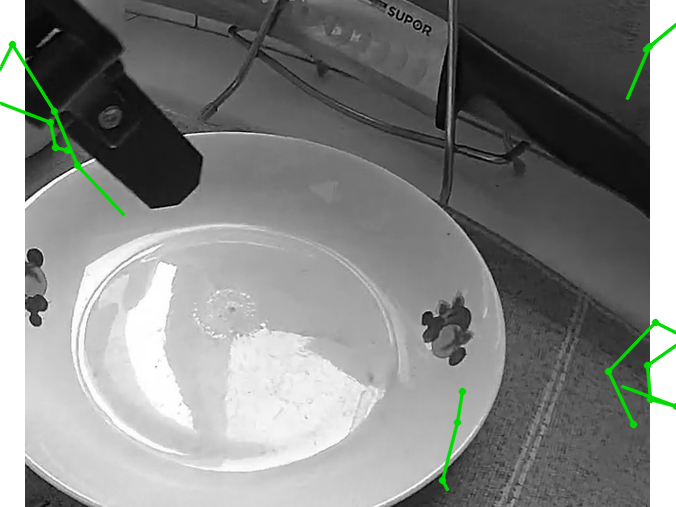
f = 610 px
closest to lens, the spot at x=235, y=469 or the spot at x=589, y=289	spot at x=235, y=469
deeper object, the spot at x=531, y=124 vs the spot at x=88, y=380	spot at x=531, y=124
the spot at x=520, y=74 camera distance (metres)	0.245
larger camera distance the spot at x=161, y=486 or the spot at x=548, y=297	spot at x=548, y=297
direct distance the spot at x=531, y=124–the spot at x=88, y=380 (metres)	0.199
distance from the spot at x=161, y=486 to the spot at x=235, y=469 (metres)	0.026
